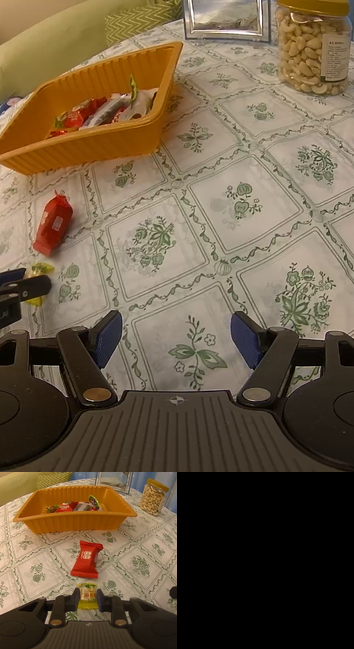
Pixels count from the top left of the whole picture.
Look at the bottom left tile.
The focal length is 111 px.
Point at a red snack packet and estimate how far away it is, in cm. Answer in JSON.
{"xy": [86, 559], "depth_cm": 17.9}
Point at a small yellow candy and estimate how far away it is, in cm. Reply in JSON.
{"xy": [87, 596], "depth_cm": 13.7}
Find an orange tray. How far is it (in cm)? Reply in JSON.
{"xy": [75, 522], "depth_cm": 22.7}
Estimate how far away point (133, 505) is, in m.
0.379
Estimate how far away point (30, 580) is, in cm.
17.6
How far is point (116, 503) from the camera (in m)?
0.276
